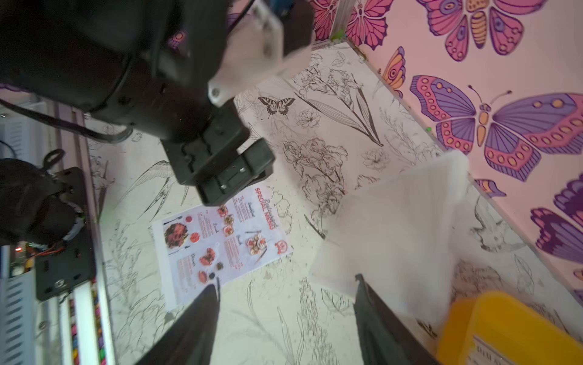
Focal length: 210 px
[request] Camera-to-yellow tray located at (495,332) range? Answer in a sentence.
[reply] I'd say 331 millimetres.
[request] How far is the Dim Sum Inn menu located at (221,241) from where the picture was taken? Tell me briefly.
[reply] 359 millimetres.
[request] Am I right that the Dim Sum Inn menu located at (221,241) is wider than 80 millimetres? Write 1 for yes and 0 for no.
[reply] 1
